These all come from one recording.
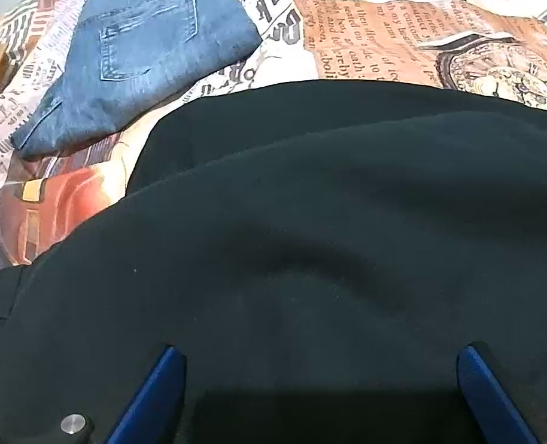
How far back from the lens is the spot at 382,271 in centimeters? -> About 11.6 cm from the camera.
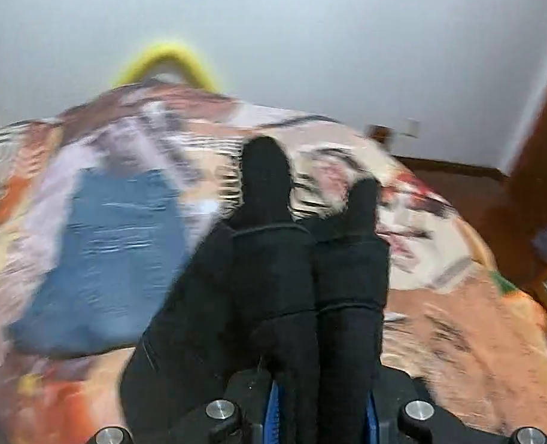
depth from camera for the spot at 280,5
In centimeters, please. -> Estimated at 132.4 cm.
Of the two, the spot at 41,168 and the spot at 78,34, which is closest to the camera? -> Should be the spot at 41,168.
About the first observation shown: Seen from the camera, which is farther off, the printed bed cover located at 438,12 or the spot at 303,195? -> The printed bed cover located at 438,12 is the more distant one.
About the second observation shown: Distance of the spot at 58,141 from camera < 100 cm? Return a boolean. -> True
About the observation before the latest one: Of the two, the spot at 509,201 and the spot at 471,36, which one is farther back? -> It's the spot at 471,36.
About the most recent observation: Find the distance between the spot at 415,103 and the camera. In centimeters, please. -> 176.5 cm.
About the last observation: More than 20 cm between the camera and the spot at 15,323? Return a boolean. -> True
